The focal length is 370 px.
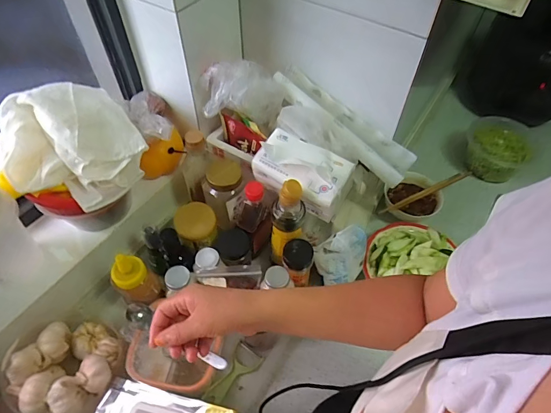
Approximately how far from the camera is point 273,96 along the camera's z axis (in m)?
0.710

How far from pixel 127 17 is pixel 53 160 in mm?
278

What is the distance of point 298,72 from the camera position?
72.2cm

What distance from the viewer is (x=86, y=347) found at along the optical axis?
62.7 cm

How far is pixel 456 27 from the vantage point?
938 millimetres

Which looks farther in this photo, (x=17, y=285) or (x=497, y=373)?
(x=17, y=285)

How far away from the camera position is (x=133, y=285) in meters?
0.607

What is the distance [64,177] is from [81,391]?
32.8 centimetres

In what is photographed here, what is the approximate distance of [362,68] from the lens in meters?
0.659

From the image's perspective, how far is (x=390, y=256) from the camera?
72.0 centimetres

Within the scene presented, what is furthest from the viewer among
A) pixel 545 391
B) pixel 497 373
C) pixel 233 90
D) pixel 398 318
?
pixel 233 90

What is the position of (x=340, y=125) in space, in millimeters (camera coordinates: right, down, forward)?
(122, -151, 688)

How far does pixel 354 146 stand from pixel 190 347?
449 millimetres

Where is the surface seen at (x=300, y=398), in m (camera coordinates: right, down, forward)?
(0.042, 0.323, 0.627)

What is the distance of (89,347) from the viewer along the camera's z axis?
0.628 metres

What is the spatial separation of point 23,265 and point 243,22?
0.583m

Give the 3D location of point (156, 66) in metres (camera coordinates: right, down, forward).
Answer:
(-0.224, -0.265, 0.709)

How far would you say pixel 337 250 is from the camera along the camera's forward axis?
67.3 cm

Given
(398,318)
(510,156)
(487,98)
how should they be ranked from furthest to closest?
1. (487,98)
2. (510,156)
3. (398,318)

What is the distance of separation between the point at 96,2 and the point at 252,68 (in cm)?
28.2

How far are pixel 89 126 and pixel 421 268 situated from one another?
631 millimetres
